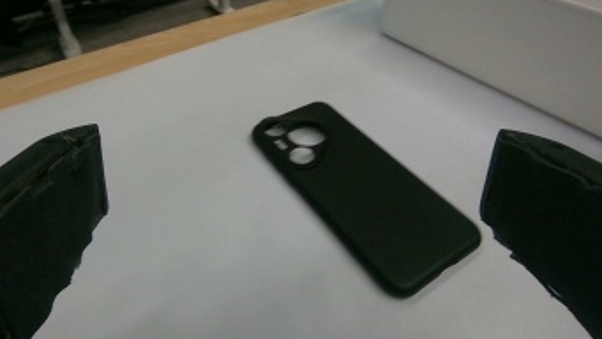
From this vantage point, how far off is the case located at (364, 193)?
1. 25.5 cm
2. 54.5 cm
1
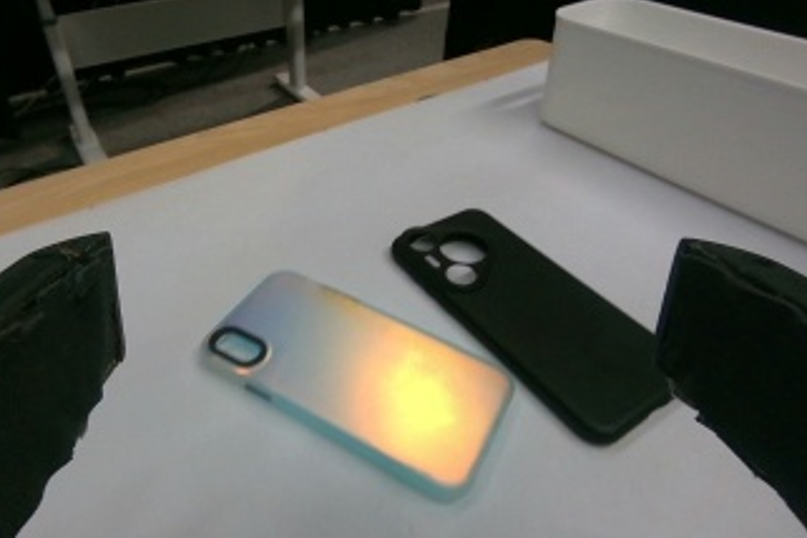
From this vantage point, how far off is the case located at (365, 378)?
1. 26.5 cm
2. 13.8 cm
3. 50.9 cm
1
